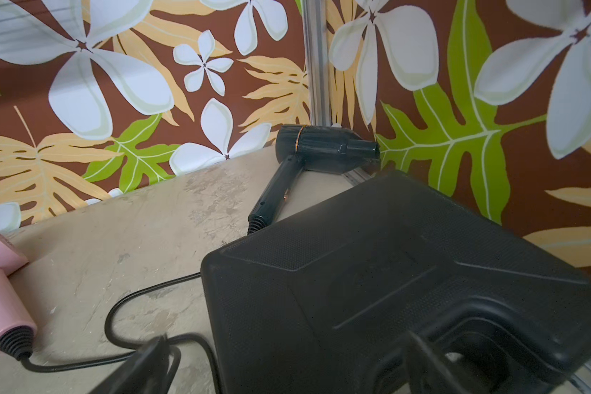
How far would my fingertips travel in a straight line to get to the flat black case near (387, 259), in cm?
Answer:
11.8 centimeters
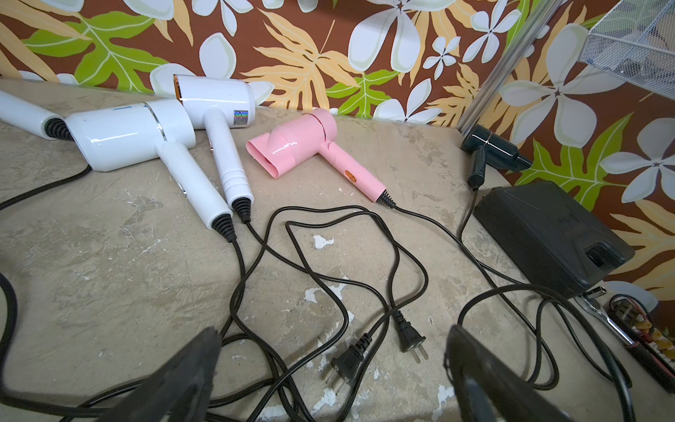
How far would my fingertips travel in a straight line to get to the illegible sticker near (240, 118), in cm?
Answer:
39.6 centimeters
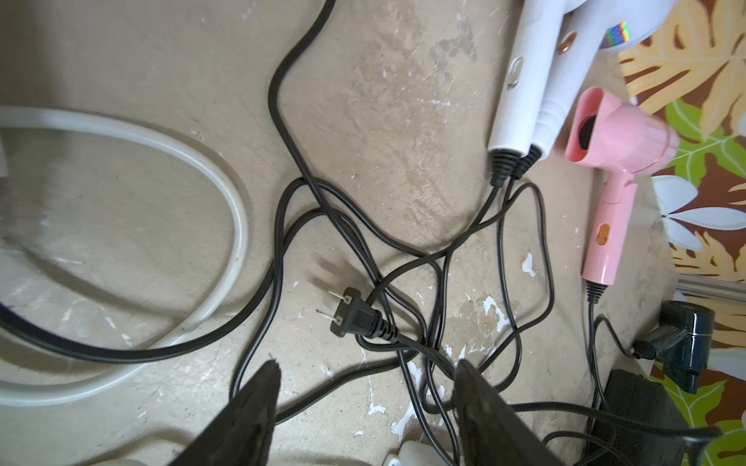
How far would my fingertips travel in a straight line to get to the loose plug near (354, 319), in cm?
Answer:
6.4 centimeters
